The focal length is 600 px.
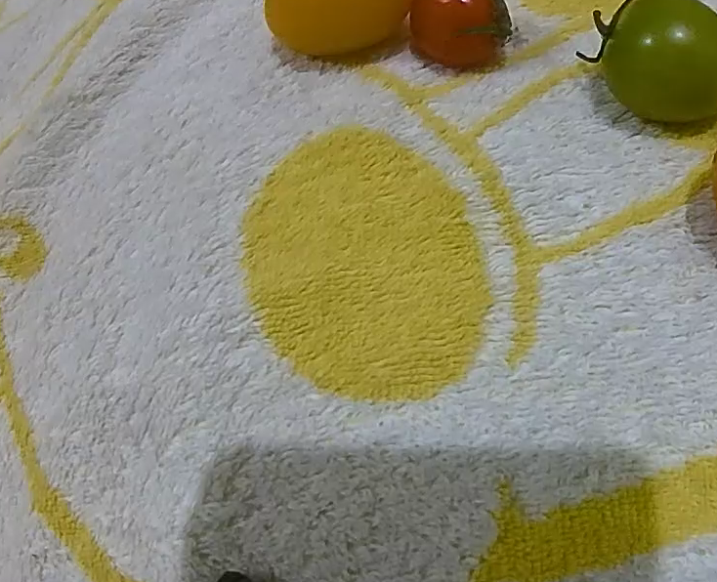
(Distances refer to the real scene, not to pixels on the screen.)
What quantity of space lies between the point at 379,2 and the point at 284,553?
0.14 m

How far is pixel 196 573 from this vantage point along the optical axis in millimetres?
114

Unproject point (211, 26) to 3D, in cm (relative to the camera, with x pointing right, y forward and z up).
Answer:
(-5.7, 19.9, 9.6)

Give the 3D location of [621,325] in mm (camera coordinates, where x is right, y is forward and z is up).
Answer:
(53, 114, -6)

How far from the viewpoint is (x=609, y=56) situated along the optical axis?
129 millimetres

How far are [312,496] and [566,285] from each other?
0.07 metres

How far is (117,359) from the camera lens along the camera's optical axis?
143 mm

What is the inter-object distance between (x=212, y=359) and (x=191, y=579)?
1.91 inches

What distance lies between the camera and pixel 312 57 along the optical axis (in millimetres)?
175

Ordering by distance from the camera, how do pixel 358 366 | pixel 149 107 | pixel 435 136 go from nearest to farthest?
pixel 358 366, pixel 435 136, pixel 149 107

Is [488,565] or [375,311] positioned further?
[375,311]

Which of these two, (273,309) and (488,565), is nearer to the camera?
(488,565)

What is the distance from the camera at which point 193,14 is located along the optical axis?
0.679ft

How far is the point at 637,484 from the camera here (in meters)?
0.10

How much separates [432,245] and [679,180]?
0.06 m

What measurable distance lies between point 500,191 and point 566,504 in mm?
72

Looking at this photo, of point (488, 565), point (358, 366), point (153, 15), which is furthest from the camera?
point (153, 15)

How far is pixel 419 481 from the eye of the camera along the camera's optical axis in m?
0.11

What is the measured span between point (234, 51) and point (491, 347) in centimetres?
13.4

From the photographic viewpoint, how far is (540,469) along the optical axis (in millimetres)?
105

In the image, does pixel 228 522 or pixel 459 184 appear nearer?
pixel 228 522

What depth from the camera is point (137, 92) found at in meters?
0.19

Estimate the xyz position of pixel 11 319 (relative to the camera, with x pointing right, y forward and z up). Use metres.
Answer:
(-0.109, 0.163, -0.003)
